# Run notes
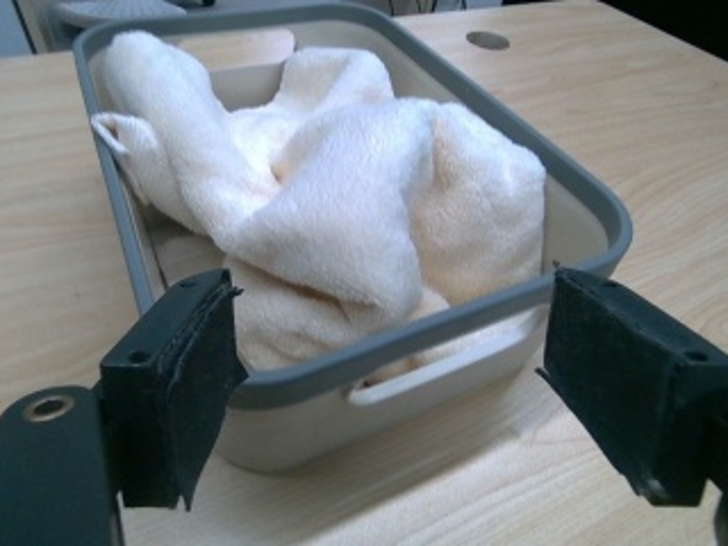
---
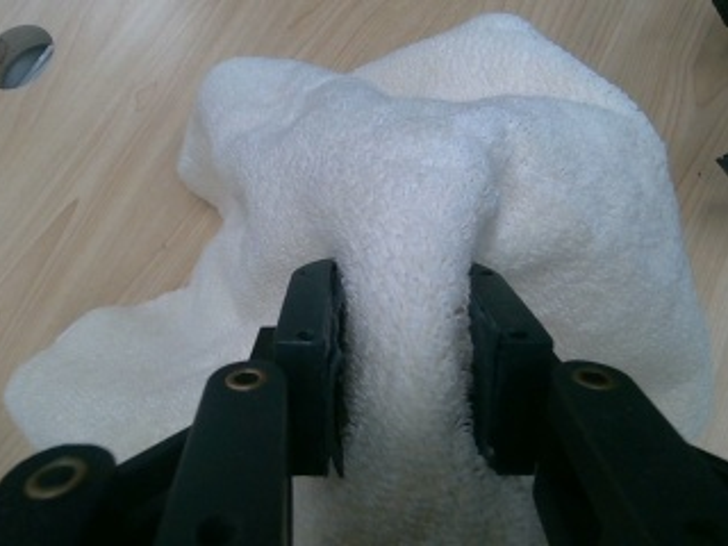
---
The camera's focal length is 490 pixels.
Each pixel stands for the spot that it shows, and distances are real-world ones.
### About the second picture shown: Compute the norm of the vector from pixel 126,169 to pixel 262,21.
0.120 m.

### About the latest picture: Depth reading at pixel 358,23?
0.284 m.

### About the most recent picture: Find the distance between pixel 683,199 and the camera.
0.240 m.

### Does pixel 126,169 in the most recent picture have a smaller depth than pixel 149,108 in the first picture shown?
No.

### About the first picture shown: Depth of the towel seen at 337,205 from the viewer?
0.176 m.

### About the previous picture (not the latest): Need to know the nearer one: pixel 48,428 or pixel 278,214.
Pixel 48,428.

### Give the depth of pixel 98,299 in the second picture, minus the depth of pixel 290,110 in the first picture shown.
-0.084 m.

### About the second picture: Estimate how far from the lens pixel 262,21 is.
0.290 m.

